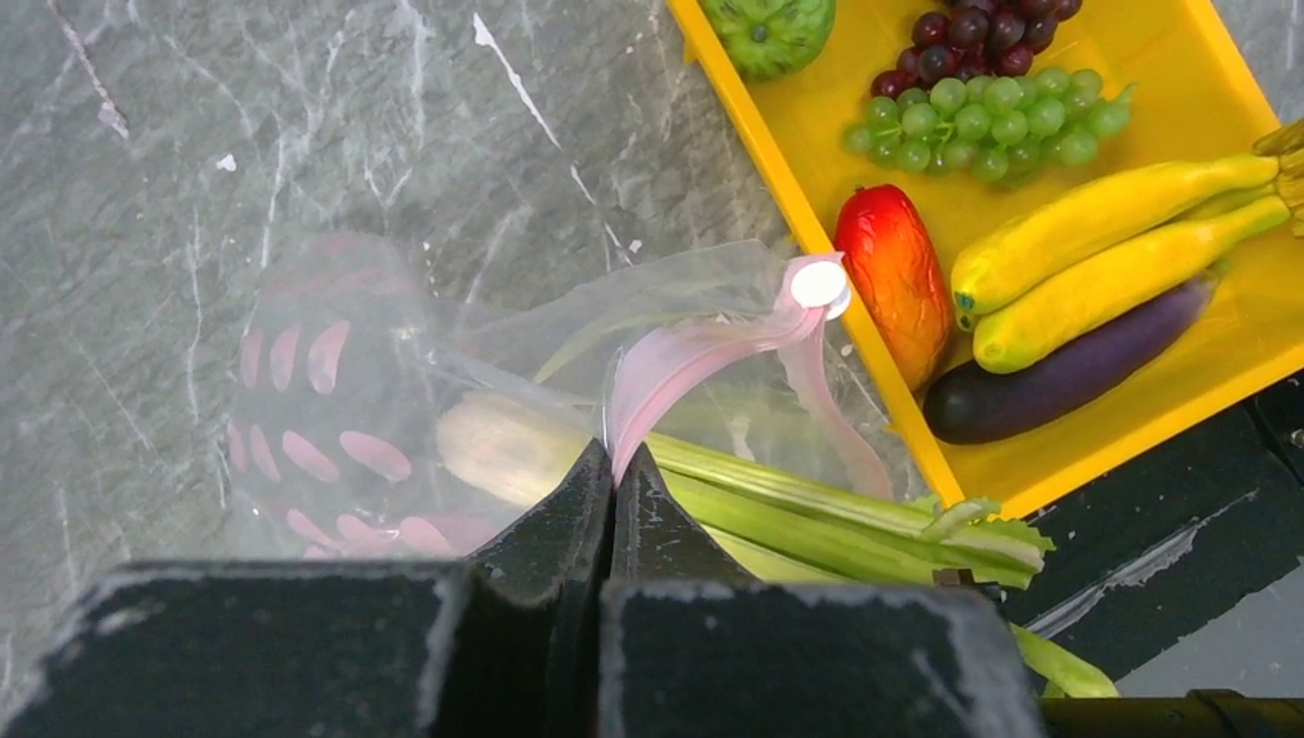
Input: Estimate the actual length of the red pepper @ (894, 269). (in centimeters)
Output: My estimate is 10.6 cm.
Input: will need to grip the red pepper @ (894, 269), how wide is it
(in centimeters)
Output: I'd put it at 4.5 cm.
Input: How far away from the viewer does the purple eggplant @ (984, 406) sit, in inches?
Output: 14.0 in from the camera.
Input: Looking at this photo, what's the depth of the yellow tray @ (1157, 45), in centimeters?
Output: Depth: 36.2 cm.
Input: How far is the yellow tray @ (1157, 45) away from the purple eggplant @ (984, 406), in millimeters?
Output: Best guess: 223 mm.
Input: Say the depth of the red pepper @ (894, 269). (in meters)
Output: That's 0.351 m.
